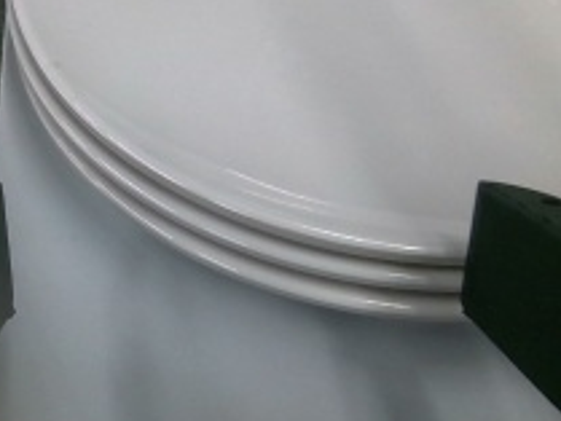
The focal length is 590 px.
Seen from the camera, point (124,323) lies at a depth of 13 cm.
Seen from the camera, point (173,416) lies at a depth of 12 cm.
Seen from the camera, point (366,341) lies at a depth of 13 cm.
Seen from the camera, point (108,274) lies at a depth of 13 cm.
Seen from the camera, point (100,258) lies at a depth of 13 cm.
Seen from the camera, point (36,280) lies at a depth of 13 cm.
